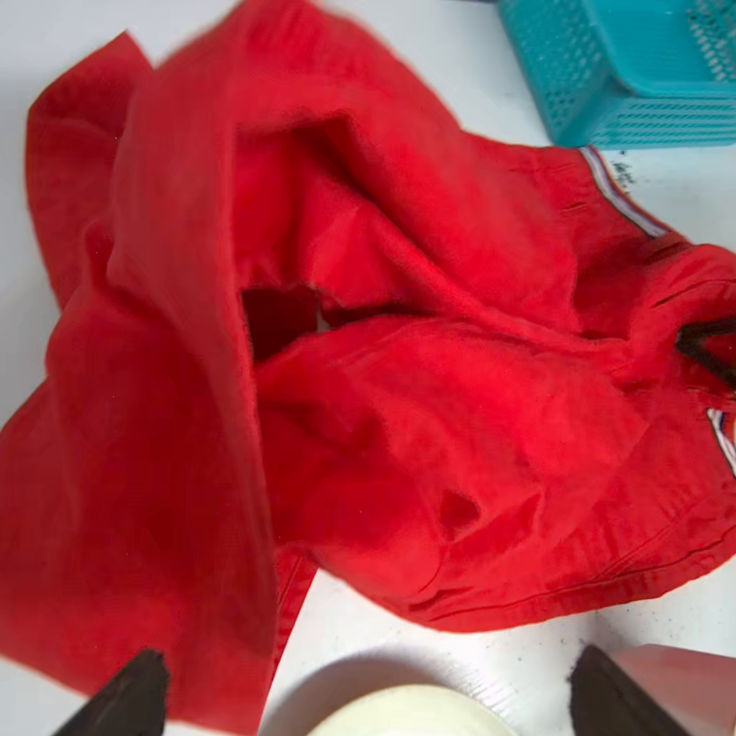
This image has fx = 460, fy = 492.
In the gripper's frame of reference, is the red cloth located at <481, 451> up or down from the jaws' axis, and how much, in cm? down by 3.6
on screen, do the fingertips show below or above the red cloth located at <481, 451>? below
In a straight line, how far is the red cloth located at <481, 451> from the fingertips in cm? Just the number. 15.1
